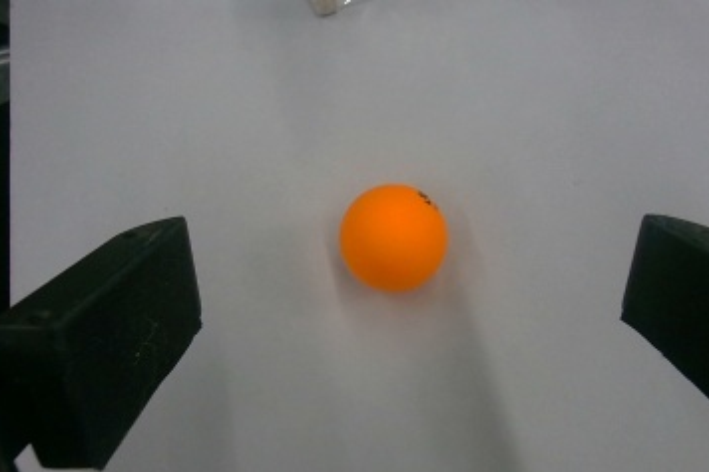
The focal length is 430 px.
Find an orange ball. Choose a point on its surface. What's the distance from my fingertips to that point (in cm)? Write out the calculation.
Where the fingertips would meet: at (413, 264), depth ≈ 11.2 cm
Orange ball: at (393, 234), depth ≈ 14.6 cm
Forward = object depth − fingertip depth = 14.6 − 11.2 = 3.4 cm
Right of the fingertips ≈ -0.4 cm
Down from the fingertips ≈ -0.8 cm
Distance = √(forward² + right² + down²) = √(3.4² + (-0.4)² + (-0.8)²) = 3.5 cm
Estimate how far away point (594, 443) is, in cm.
15.5
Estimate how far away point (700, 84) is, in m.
0.208
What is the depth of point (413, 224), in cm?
14.7
